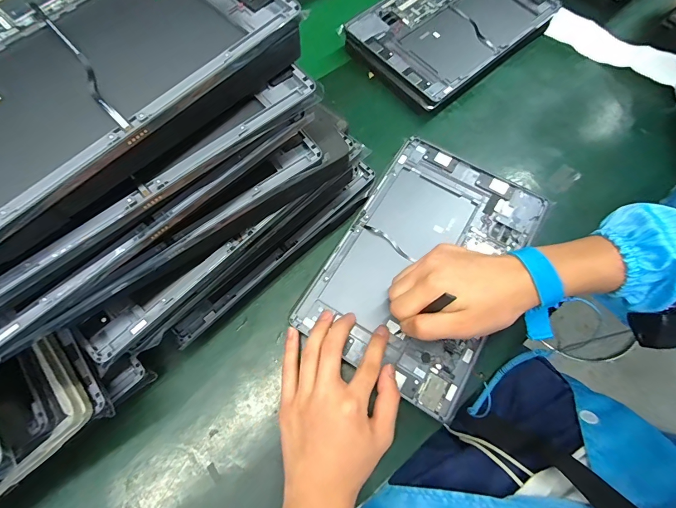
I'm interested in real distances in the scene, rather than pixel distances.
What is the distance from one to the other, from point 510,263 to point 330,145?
6.82 inches

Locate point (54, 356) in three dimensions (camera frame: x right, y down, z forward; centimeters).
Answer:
(-22.2, 8.0, 27.3)

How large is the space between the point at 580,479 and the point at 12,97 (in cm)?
57.0

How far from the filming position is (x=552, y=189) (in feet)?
1.320

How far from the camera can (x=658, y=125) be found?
0.426 m

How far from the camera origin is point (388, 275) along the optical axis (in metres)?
0.364

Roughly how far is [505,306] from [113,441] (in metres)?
0.361

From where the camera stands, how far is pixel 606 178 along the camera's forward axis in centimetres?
40.8

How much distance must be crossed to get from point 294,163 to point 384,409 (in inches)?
8.31

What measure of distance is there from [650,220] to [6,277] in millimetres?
429

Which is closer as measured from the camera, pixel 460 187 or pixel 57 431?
pixel 57 431

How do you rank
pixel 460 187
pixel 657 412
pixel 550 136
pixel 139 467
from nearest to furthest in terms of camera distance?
1. pixel 139 467
2. pixel 460 187
3. pixel 550 136
4. pixel 657 412

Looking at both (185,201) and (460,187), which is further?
(460,187)

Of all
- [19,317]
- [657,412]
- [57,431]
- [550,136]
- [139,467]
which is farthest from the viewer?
[657,412]

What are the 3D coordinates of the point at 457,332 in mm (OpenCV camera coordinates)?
(93, 61, 272)

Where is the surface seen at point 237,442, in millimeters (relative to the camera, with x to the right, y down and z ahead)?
(-90, 170, 314)

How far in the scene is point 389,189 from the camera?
38.1cm

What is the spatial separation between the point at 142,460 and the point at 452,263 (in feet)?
1.050

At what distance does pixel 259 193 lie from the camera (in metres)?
0.256

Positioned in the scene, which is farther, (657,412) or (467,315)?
(657,412)

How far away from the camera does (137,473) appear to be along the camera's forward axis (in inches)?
11.91

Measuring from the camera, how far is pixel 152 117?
0.630ft

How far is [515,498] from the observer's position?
1.258 ft
